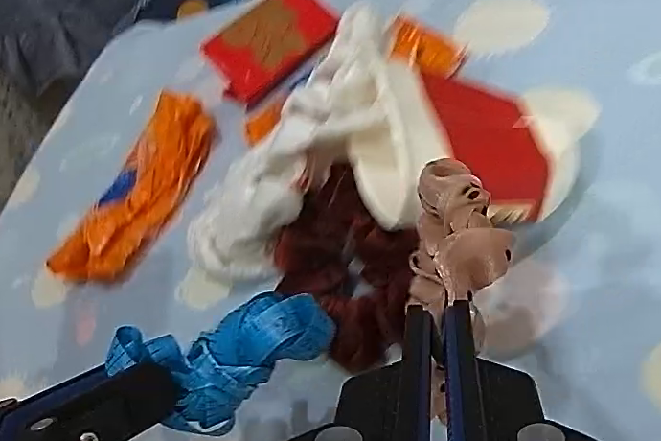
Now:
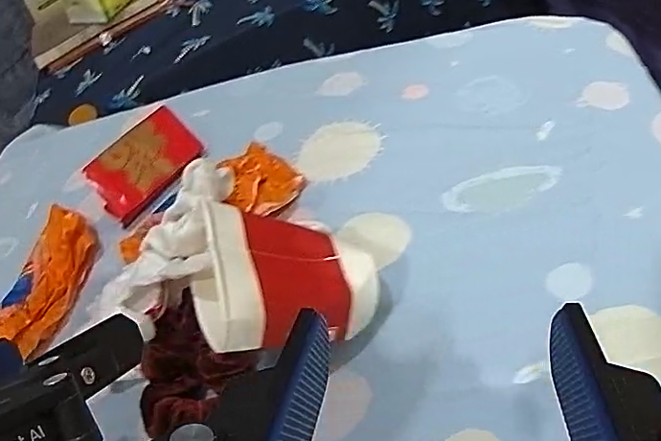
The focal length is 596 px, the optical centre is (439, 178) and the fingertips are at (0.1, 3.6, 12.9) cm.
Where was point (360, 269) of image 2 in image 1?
[556, 137]
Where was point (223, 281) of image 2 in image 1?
[403, 134]
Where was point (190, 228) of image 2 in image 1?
[354, 77]
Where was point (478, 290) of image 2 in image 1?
out of view
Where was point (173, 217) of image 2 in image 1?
[326, 73]
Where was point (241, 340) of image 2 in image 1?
[422, 211]
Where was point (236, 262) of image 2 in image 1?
[412, 118]
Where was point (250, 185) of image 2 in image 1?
[406, 53]
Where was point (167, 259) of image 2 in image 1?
[318, 120]
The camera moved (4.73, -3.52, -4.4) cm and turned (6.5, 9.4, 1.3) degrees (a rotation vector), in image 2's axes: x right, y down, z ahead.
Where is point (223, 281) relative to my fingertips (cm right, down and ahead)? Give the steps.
In image 1: (403, 134)
Lens distortion: too large to triangulate
Estimated depth ≈ 24.0 cm
Right of the camera ≈ -9.2 cm
Down from the camera ≈ 4.4 cm
From the fingertips = (right, down, depth) - fingertips = (-9.2, 4.4, 24.0) - (0.1, 3.6, 12.9) = (-9.3, 0.8, 11.1) cm
If I closed now, would that point be between the fingertips? no
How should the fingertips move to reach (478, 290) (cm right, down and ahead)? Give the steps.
In image 1: out of view, so can't triangulate
Estimated depth ≈ 31.0 cm
Right of the camera = (x - centre x) · depth / focal length = (478 - 439) · 31.0 / 596 = 2.0 cm
Down from the camera = (y - centre y) · depth / focal length = (290 - 178) · 31.0 / 596 = 5.8 cm
From the fingertips = (right, down, depth) - fingertips = (2.0, 5.8, 31.0) - (0.1, 3.6, 12.9) = (1.9, 2.2, 18.1) cm
If I closed now, would that point be between the fingertips? no
